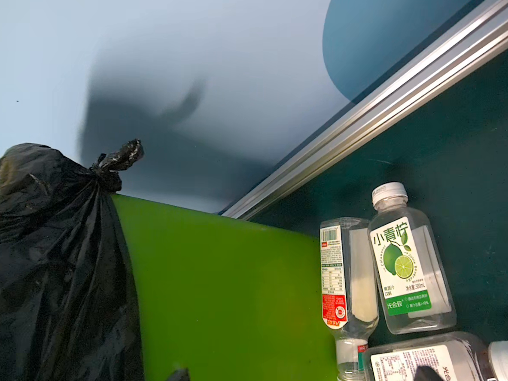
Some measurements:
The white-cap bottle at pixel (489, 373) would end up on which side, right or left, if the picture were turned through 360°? Right.
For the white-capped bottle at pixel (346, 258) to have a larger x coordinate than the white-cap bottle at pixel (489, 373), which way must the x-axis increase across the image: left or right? Left.
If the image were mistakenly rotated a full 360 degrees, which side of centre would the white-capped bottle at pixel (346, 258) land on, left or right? Right.
